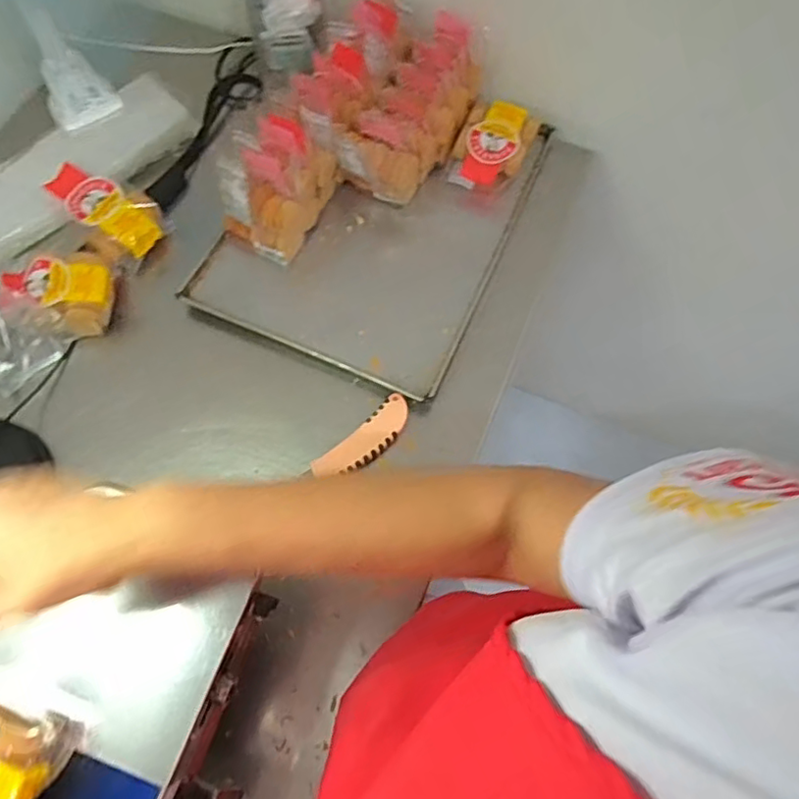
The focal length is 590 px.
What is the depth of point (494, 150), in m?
0.718
